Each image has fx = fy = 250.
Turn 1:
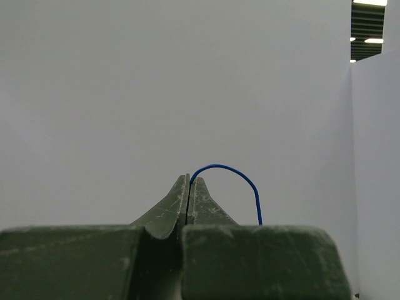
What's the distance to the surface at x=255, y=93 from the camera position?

78.9 centimetres.

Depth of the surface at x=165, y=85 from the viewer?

70.6 centimetres.

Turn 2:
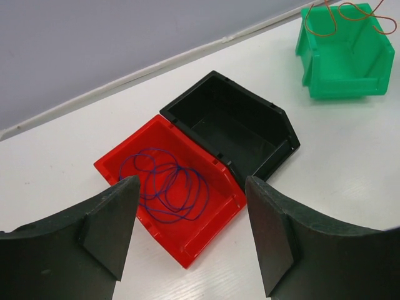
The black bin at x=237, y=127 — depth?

42.9 centimetres.

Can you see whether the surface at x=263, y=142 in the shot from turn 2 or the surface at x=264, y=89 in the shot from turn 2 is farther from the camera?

The surface at x=264, y=89 in the shot from turn 2.

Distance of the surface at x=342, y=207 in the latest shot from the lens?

33.9 centimetres.

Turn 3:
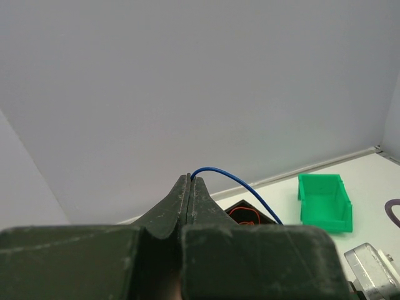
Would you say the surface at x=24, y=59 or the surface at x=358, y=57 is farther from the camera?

The surface at x=358, y=57.

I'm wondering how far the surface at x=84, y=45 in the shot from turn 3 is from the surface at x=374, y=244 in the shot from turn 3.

84.3 centimetres.

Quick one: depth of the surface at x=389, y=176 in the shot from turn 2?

35.3 centimetres.

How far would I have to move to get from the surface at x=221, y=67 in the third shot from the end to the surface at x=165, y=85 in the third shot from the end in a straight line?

18.2 centimetres.

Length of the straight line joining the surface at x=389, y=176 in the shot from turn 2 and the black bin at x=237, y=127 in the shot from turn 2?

23.7 centimetres.

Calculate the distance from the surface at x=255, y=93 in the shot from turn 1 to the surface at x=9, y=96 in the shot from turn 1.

68.1 centimetres.

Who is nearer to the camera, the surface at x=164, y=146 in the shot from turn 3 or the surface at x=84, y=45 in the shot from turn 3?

The surface at x=84, y=45 in the shot from turn 3.

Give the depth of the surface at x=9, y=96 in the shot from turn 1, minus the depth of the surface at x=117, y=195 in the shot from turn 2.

49.4 centimetres.

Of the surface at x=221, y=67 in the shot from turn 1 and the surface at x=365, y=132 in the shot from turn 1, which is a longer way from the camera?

The surface at x=365, y=132 in the shot from turn 1.

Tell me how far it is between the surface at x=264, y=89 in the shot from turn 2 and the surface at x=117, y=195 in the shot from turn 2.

41.9 centimetres.

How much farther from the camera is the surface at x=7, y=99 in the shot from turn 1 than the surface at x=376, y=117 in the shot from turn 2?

19.6 centimetres.

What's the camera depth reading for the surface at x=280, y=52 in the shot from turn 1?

80.0 centimetres.

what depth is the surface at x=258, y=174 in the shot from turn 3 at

88.4 centimetres.

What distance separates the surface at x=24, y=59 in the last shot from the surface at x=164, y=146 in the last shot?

39.1 centimetres.

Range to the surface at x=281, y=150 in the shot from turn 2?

35.3 centimetres.

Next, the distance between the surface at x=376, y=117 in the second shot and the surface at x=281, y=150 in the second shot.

19.5 centimetres.

